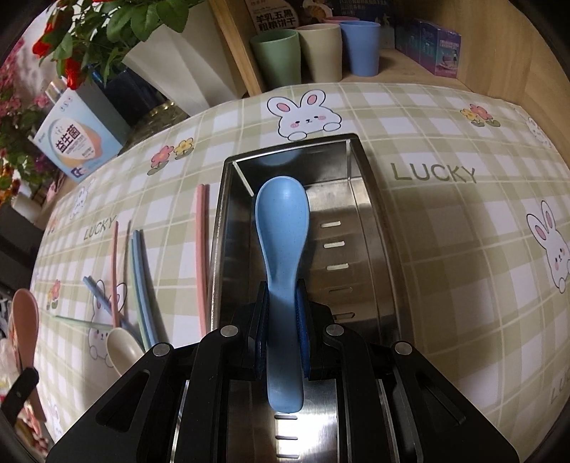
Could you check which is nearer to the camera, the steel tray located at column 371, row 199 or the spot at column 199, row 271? the steel tray located at column 371, row 199
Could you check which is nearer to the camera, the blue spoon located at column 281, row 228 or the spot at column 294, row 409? the spot at column 294, row 409
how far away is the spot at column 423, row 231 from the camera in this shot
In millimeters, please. 130 mm
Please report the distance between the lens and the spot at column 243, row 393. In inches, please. 4.4 in
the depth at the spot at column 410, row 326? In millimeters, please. 77 mm
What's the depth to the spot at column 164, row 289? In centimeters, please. 16.0 cm
